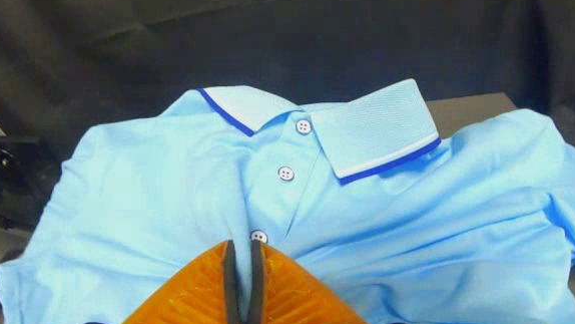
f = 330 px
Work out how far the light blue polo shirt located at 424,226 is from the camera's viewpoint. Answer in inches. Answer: 6.3
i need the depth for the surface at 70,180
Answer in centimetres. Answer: 22.1
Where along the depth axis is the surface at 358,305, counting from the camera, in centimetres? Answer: 13.1
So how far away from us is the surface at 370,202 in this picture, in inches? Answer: 7.0
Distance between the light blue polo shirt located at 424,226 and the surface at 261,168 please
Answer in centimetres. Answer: 10.7
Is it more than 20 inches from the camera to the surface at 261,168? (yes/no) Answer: no
